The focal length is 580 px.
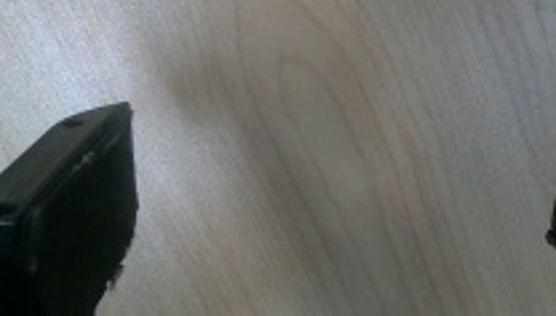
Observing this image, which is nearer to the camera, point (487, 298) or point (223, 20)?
point (223, 20)

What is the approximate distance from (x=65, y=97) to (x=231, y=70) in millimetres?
40

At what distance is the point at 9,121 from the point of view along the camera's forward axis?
0.452 feet

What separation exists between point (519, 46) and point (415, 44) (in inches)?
1.01

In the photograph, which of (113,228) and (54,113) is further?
(54,113)

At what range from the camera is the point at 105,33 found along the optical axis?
13.4 centimetres

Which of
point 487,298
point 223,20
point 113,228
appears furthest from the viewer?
point 487,298

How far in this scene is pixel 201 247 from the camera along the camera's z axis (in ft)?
0.486

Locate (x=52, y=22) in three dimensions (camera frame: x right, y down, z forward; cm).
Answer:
(-5.2, -3.1, 13.2)

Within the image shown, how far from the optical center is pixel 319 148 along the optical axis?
143mm

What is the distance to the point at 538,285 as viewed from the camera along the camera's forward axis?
0.155 metres

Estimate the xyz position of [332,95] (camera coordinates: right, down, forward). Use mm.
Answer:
(13, -15, 139)

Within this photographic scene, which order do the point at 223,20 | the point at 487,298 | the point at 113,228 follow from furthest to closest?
the point at 487,298 > the point at 223,20 > the point at 113,228

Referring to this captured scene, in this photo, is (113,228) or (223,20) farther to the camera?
(223,20)

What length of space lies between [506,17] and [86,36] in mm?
99

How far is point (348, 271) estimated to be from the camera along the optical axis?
0.151 metres

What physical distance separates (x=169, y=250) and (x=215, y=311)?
0.020 metres

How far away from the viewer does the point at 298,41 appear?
13.6 centimetres

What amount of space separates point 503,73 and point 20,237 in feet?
0.378

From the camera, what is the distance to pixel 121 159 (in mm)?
95

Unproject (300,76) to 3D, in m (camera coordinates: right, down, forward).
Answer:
(0.005, -0.020, 0.138)

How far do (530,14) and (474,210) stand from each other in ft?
0.165

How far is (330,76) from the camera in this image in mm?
138
